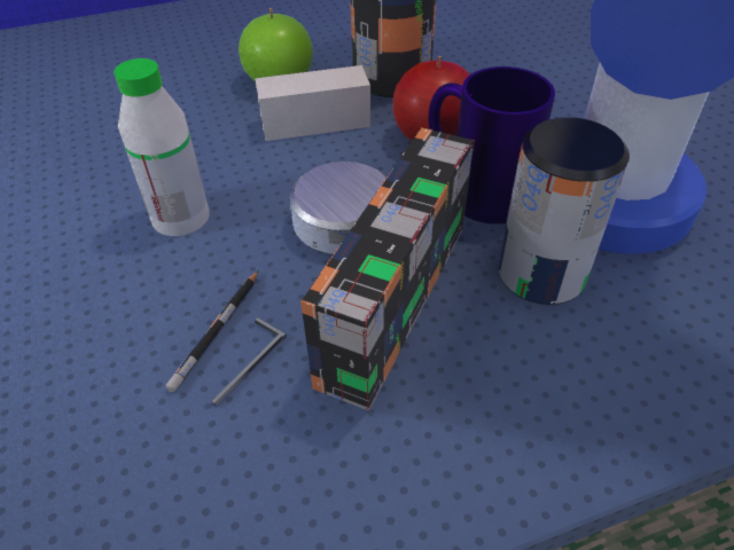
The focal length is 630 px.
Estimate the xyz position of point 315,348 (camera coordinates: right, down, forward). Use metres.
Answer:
(-0.031, 0.045, 0.384)

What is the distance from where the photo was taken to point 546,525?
35.7 cm

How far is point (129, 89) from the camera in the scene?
0.44 metres

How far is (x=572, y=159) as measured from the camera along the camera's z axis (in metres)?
0.39

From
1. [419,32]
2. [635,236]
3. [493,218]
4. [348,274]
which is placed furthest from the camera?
[419,32]

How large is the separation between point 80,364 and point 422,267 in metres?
0.24

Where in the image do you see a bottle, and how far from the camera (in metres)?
(159,150), 0.465 metres

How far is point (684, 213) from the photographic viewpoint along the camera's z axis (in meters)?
0.48

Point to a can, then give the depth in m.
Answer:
[332, 202], 0.498 m

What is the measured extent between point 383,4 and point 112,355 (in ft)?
1.29

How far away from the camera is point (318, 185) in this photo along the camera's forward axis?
51.3 centimetres

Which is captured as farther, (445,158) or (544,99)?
(544,99)

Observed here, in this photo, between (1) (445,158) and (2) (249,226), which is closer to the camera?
(1) (445,158)

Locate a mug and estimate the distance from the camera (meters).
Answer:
[494,131], 0.466 meters

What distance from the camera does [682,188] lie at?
1.653ft

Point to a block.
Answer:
(314, 102)

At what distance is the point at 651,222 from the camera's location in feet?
1.57

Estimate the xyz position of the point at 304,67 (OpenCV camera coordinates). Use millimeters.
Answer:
(-65, -215, 656)

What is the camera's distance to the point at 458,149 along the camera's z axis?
17.77 inches

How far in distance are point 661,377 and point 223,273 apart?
12.77 inches

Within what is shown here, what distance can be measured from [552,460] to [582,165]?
0.587 ft
